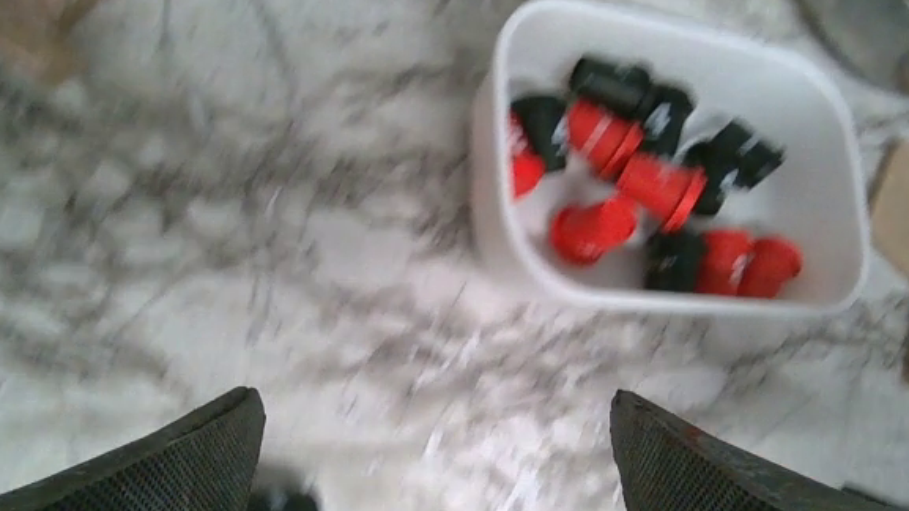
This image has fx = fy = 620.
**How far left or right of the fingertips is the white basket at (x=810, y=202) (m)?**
0.25 m right

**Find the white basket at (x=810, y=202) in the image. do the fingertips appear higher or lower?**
lower

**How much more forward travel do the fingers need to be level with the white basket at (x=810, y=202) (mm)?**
235 mm

